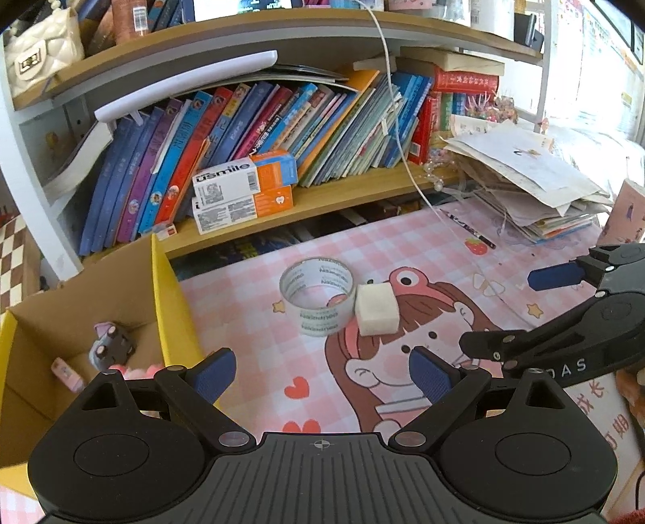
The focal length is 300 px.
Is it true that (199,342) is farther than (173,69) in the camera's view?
No

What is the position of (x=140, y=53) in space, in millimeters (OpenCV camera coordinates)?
(-231, -284, 244)

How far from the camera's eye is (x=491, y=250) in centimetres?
41.6

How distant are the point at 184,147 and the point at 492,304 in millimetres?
472

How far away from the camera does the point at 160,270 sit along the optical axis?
252 millimetres

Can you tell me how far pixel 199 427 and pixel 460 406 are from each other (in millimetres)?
67

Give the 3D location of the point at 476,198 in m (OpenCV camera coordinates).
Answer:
(0.305, -0.160, 0.532)

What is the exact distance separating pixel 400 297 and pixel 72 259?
44.5 centimetres

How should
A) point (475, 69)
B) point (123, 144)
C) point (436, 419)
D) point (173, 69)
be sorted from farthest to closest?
1. point (475, 69)
2. point (173, 69)
3. point (123, 144)
4. point (436, 419)

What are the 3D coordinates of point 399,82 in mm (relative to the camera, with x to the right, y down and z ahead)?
(141, -367, 464)

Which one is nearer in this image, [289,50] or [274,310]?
[274,310]

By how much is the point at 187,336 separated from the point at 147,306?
10.6 cm

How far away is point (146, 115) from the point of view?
0.319 meters

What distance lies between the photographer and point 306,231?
0.591 m

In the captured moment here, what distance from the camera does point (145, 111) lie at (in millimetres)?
322

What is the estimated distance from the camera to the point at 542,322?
1.014ft

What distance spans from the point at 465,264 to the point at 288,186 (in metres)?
0.278

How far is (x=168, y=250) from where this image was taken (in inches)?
15.41

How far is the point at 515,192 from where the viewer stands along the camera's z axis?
0.415 metres

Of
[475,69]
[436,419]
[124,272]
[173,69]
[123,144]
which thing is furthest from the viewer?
[475,69]

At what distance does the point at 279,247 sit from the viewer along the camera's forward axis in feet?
1.789

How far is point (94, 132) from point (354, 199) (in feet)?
1.299

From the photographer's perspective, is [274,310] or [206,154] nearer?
[274,310]
